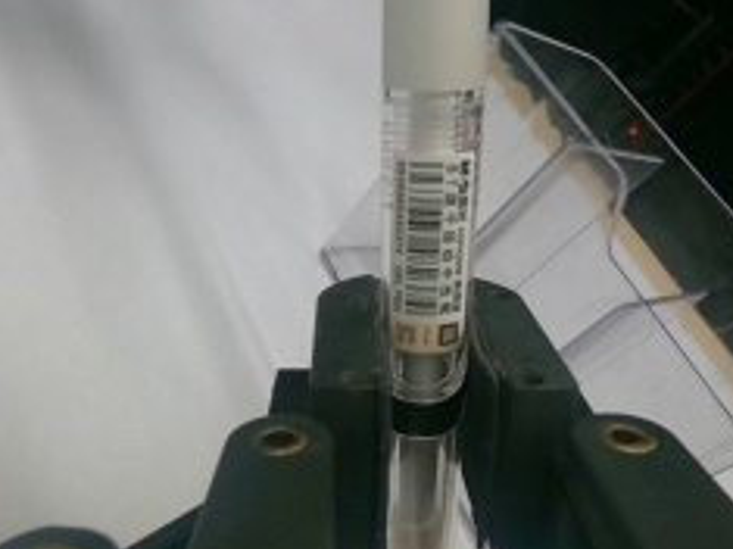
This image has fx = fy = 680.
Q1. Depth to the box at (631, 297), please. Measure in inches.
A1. 6.5

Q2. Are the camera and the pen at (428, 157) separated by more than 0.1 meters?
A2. no

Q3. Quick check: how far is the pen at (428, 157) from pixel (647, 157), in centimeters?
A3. 16.4

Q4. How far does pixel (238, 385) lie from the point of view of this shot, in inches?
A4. 7.5

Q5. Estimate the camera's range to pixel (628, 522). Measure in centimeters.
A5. 5.7

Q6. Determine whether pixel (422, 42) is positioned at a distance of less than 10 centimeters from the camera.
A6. yes

